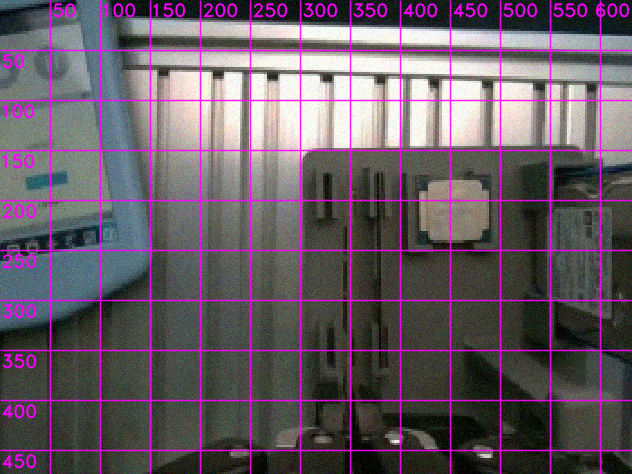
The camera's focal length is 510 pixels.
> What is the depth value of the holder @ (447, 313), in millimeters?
Approximately 372mm.
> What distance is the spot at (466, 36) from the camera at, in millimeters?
That's 372mm.
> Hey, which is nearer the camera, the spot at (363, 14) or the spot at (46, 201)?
It's the spot at (46, 201).
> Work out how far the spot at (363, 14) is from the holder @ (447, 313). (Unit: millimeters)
Straight line: 958mm.
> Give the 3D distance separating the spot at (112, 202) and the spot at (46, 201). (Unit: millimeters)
It comes to 45mm.
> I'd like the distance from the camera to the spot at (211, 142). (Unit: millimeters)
Close to 371mm.
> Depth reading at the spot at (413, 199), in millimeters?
358mm from the camera.
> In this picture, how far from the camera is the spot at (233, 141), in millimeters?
The camera is 370mm from the spot at (233, 141).
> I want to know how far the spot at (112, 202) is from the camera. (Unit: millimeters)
The spot at (112, 202) sits about 336mm away.
